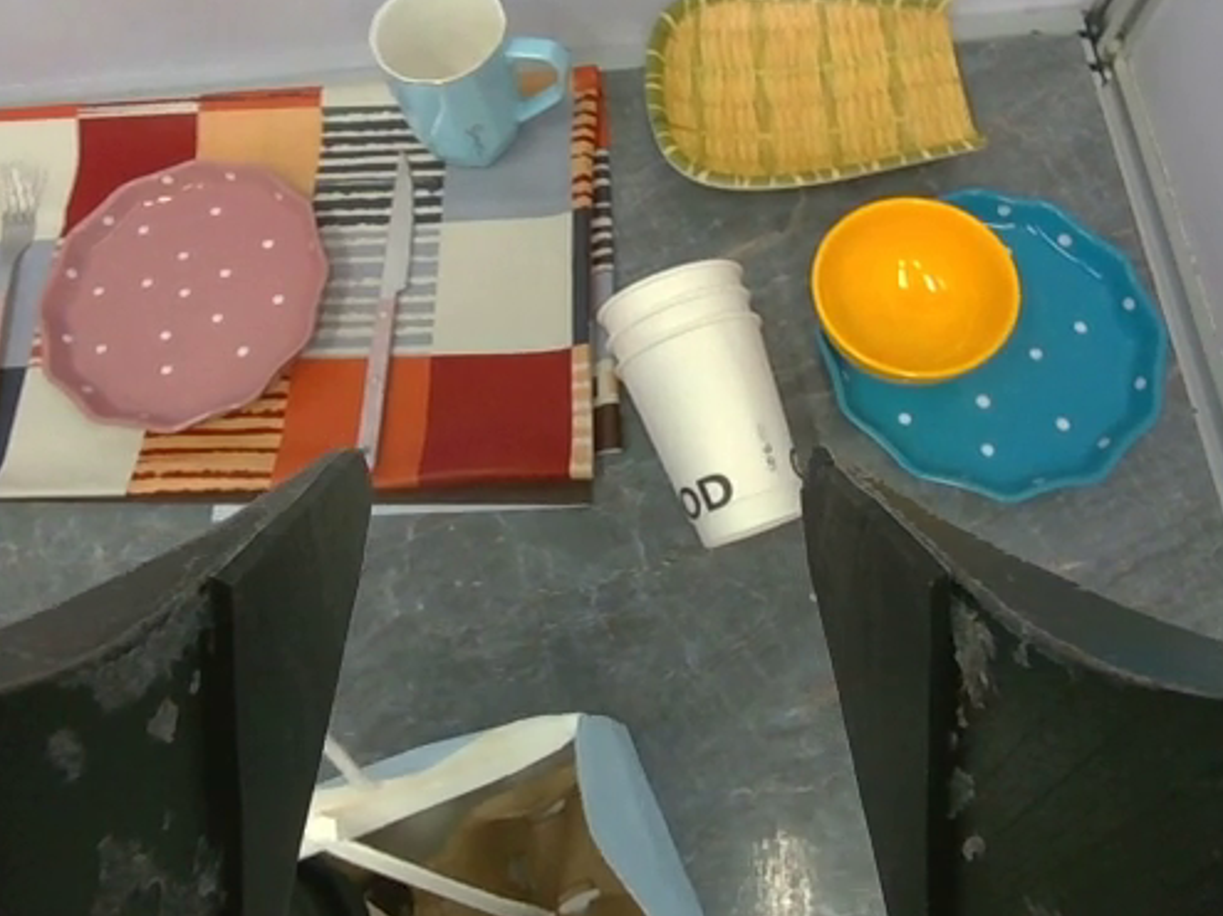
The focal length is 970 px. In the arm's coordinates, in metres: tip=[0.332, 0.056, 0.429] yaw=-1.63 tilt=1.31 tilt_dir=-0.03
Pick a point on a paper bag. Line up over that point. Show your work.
Paper bag: pixel (521, 823)
Spot straight below the gripper: (672, 703)
Error right in the picture: about -0.075 m
Error up in the picture: about -0.058 m
Picture right, in the arm's axes = (cos(yaw), sin(yaw)) = (cos(-1.63), sin(-1.63)) = (-0.059, -0.998)
Picture up, in the arm's axes = (-sin(yaw), cos(yaw)) = (0.998, -0.059)
Move = error right * picture right + error up * picture up = -0.075 * (-0.059, -0.998) + (-0.058) * (0.998, -0.059) = (-0.053, 0.078) m
Goal = tip + move = (0.332, 0.056) + (-0.053, 0.078) = (0.279, 0.134) m
Length of the move = sqrt((-0.053)^2 + 0.078^2) = 0.094 m
Lined up before moving (within 0.02 m)? 0.094 >= 0.02, so no
